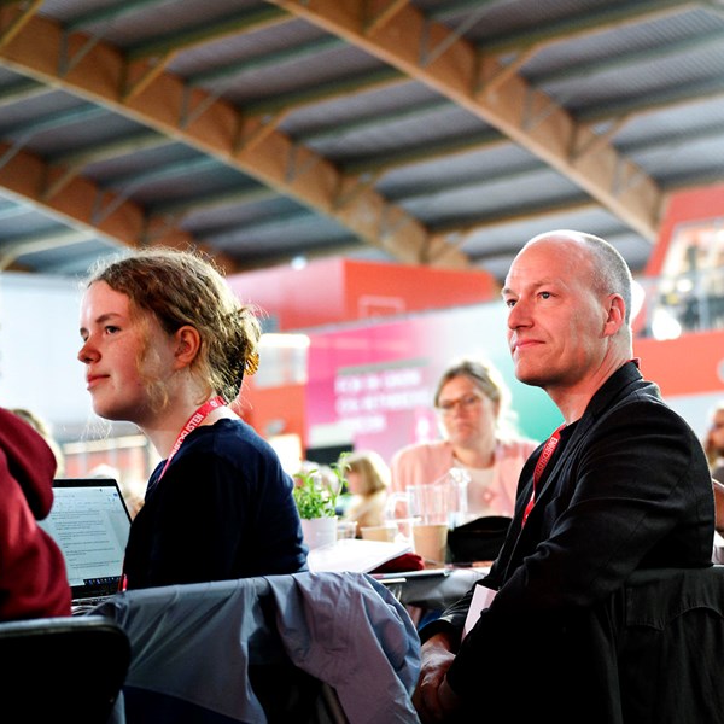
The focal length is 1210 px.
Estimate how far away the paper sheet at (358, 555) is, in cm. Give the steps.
Edges: (309, 551), (408, 553)
Actual size: about 19.3 cm
Size in pixels = sqrt((408 - 309)^2 + (553 - 551)^2) = 99 px
Depth = focal length * actual size / size in pixels = 1210 * 19.3 / 99 = 235.9 cm
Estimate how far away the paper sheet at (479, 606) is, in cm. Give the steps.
Edges: (488, 587), (461, 639)
Actual size: about 8.7 cm
Size in pixels = sqrt((488 - 461)^2 + (639 - 587)^2) = 59 px
Depth = focal length * actual size / size in pixels = 1210 * 8.7 / 59 = 178.4 cm
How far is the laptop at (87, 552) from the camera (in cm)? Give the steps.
Edges: (58, 478), (104, 599)
Actual size: about 21.5 cm
Size in pixels = sqrt((104 - 58)^2 + (599 - 478)^2) = 129 px
Depth = focal length * actual size / size in pixels = 1210 * 21.5 / 129 = 201.7 cm
